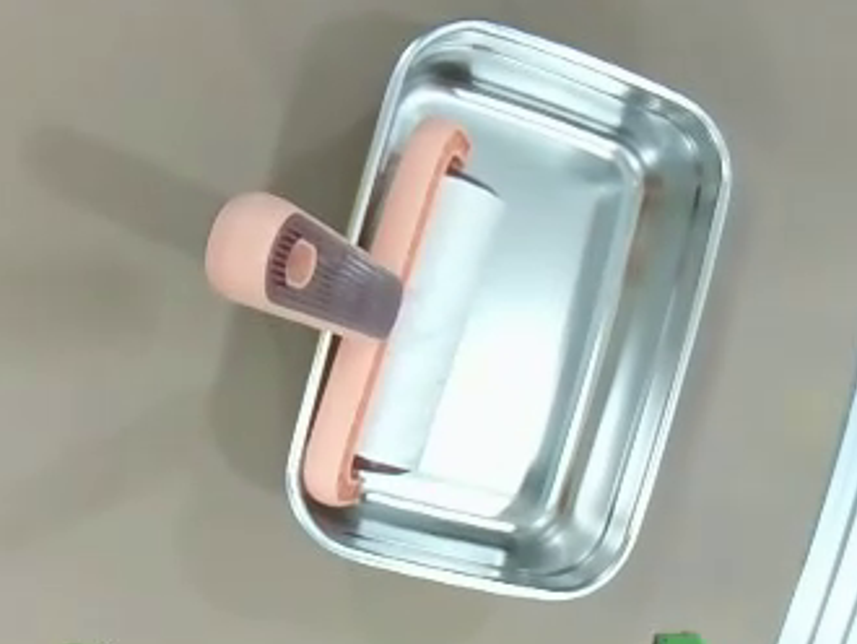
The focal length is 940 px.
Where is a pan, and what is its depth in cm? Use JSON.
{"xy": [577, 235], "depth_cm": 36.6}
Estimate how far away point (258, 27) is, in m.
0.34
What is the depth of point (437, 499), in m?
0.37
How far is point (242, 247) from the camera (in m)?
0.19
